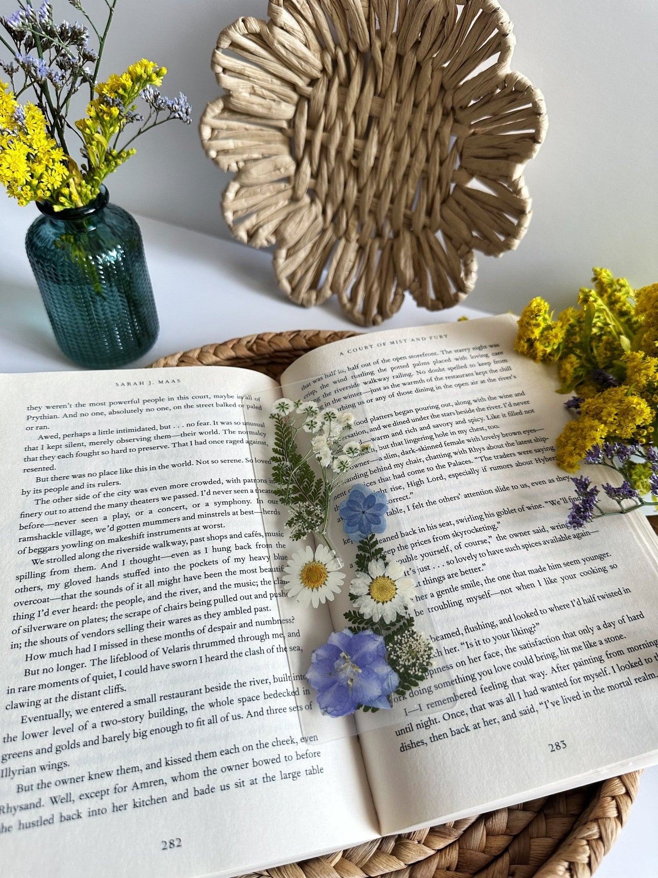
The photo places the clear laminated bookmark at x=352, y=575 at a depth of 16 inches.
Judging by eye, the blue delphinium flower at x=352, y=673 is 15 inches from the camera.
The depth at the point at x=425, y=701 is 15 inches.
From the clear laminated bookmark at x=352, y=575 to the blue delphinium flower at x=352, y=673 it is 2 inches.
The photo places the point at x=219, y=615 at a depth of 16 inches.
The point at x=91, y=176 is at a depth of 17 inches.
